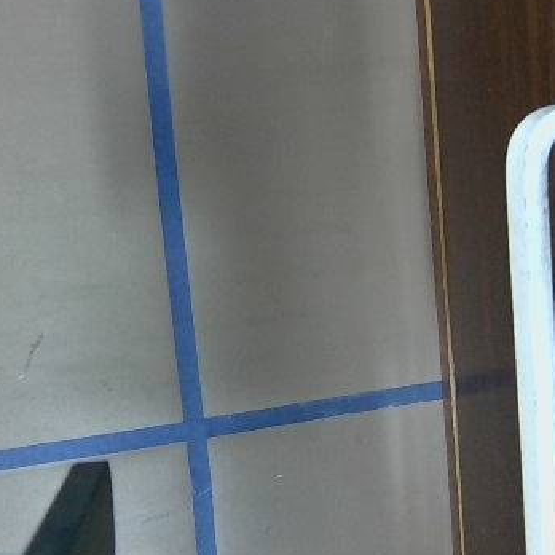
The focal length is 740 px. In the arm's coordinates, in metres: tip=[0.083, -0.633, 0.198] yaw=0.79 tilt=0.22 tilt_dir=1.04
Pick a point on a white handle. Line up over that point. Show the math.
White handle: pixel (531, 142)
Spot straight below the gripper: (215, 304)
Offset right in the image ≈ 0.075 m
Offset up in the image ≈ 0.071 m
Image right, in the arm's axes = (cos(yaw), sin(yaw)) = (cos(0.79), sin(0.79)) = (0.704, 0.710)
Image up, in the arm's axes = (-sin(yaw), cos(yaw)) = (-0.710, 0.704)
Move = offset right × image right + offset up × image up = 0.075 × (0.704, 0.710) + 0.071 × (-0.710, 0.704) = (0.002, 0.103) m
Target = tip + move = (0.083, -0.633) + (0.002, 0.103) = (0.085, -0.530) m
Distance to move = √(0.002² + 0.103²) = 0.103 m
Lined up before the move (within 0.02 m)? 0.103 ≥ 0.02, so no
